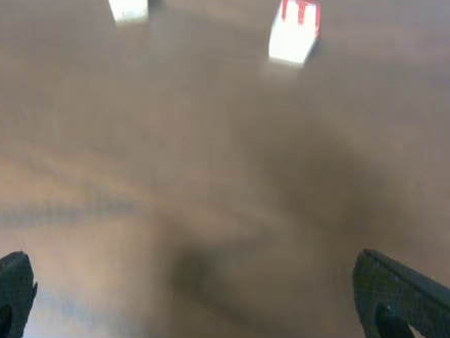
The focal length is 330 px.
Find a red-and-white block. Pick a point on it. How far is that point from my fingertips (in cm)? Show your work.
Where the fingertips would meet: pixel (187, 277), depth ≈ 9.5 cm
Red-and-white block: pixel (296, 26), depth ≈ 24.3 cm
Forward = object depth - fingertip depth = 24.3 - 9.5 = 14.8 cm
Right of the fingertips ≈ 8.0 cm
Down from the fingertips ≈ -13.1 cm
Total distance = √(forward² + right² + down²) = √(14.8² + 8.0² + (-13.1)²) = 21.3 cm
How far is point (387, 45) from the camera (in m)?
0.288
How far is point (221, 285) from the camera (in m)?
0.182
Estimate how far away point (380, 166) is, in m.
0.227
